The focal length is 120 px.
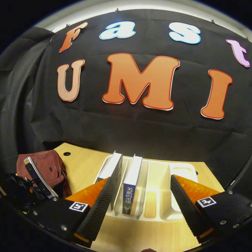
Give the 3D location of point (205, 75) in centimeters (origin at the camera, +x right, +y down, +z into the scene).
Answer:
(36.5, -27.6, 38.3)

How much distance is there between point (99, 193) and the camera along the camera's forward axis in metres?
0.097

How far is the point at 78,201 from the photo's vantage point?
7.6cm

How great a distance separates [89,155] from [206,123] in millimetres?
747

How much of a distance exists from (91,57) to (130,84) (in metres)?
0.301

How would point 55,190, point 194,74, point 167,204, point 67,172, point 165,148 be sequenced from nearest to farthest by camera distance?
1. point 167,204
2. point 55,190
3. point 194,74
4. point 67,172
5. point 165,148

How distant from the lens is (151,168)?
39.9 cm

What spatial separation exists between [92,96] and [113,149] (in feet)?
1.261

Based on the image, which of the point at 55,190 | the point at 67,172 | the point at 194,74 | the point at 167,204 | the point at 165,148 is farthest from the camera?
the point at 165,148

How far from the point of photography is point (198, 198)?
6.5cm

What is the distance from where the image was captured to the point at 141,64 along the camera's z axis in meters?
0.447

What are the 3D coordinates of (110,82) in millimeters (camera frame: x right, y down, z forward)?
(-82, -243, 515)

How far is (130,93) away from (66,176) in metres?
0.544

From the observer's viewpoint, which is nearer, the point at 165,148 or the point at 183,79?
the point at 183,79

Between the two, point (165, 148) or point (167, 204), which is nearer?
point (167, 204)

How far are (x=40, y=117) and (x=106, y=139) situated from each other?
1.791 feet

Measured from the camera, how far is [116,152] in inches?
27.87

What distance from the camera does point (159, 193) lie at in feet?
1.299

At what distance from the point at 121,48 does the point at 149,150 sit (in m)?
0.669

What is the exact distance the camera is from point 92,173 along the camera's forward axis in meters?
0.524

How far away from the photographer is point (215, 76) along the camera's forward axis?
0.365 m

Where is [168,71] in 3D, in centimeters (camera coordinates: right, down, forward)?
(18.4, -27.8, 42.6)
